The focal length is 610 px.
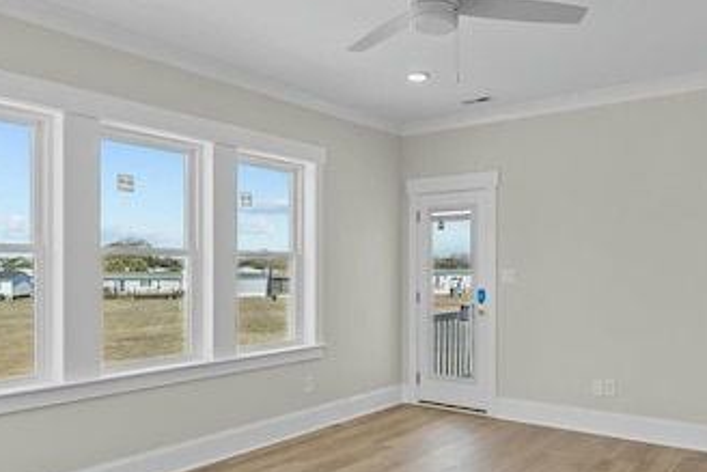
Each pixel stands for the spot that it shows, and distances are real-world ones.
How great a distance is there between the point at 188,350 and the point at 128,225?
956mm

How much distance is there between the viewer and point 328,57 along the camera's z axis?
13.8ft

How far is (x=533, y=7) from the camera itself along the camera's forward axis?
7.86 feet

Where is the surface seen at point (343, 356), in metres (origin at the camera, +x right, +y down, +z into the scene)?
(-0.06, 1.07, 5.37)

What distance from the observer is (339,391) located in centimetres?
531

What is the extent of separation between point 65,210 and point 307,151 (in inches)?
76.8

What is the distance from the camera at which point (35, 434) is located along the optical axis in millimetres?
3486

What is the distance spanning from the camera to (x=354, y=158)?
5.57 m

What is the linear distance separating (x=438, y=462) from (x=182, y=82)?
10.1 feet

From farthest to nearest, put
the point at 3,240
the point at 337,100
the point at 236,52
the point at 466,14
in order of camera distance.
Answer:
the point at 337,100, the point at 236,52, the point at 3,240, the point at 466,14

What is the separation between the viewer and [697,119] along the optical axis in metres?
4.25

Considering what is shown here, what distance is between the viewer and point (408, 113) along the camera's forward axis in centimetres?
561

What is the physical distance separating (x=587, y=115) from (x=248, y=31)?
8.93 feet

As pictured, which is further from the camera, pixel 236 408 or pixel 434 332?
pixel 434 332

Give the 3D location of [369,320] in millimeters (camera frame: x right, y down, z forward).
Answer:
(173, 785, 5658)

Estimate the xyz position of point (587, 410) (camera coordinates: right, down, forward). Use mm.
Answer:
(1900, 1415, 4713)

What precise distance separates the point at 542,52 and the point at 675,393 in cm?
266

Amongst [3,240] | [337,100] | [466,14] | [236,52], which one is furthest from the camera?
[337,100]

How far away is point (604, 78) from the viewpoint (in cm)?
443

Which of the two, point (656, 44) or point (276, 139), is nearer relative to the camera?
point (656, 44)

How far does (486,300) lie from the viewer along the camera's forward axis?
17.6 ft

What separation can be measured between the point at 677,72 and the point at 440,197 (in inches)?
91.1

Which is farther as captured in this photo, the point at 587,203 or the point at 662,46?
the point at 587,203
